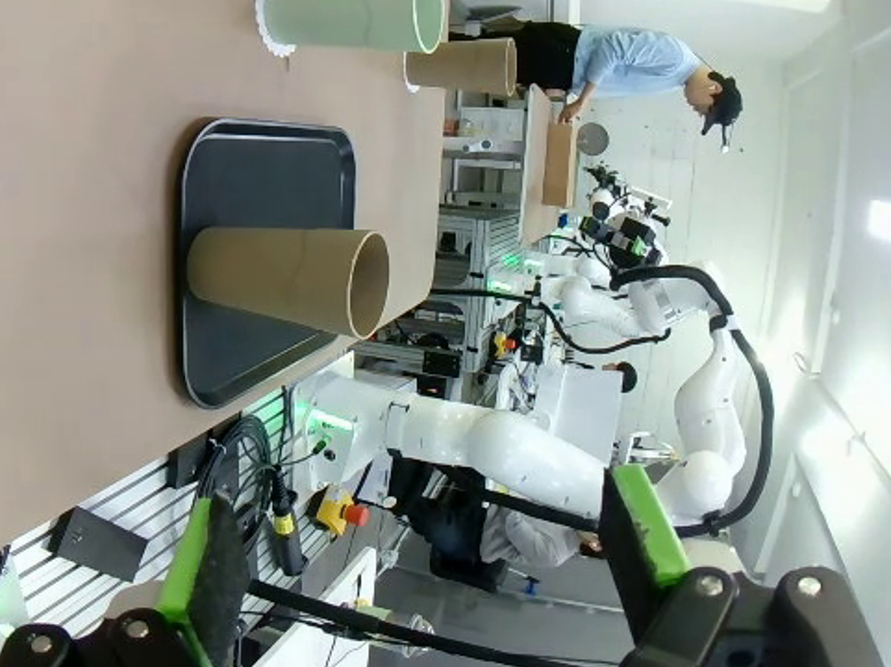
<question>wondering how long the tan cup @ (x=312, y=278) is
Report lengths in mm. Format: JSON</question>
<answer>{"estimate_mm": 170}</answer>
<question>For a two-finger grasp, how wide is the tan cup @ (x=312, y=278)? Report lengths in mm. Format: JSON</question>
<answer>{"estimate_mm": 70}</answer>
